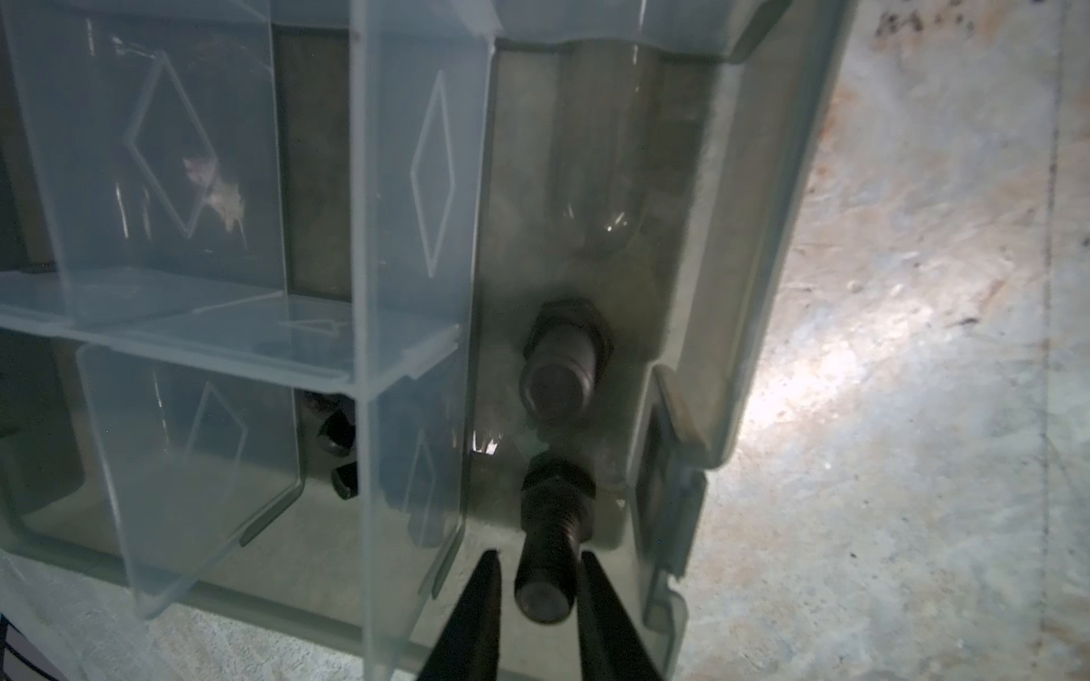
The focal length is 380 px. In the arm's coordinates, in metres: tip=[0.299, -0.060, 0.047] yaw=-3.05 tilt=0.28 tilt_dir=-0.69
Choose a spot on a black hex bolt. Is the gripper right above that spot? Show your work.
Black hex bolt: at (558, 486)
Spot straight below the gripper: (540, 559)
Gap right in the picture ≈ 0.000 m
Gap up in the picture ≈ 0.004 m
Picture right, in the arm's axes = (cos(yaw), sin(yaw)) = (cos(-3.05), sin(-3.05)) = (-0.996, -0.091)
Picture up, in the arm's axes = (-sin(yaw), cos(yaw)) = (0.091, -0.996)
Move = gap right * picture right + gap up * picture up = 0.000 * (-0.996, -0.091) + 0.004 * (0.091, -0.996) = (0.000, -0.004) m
Target = tip + move = (0.299, -0.060) + (0.000, -0.004) = (0.299, -0.064) m
Distance to move = sqrt(0.000^2 + (-0.004)^2) = 0.004 m
Lined up (within 0.02 m)? 0.004 < 0.02, so yes
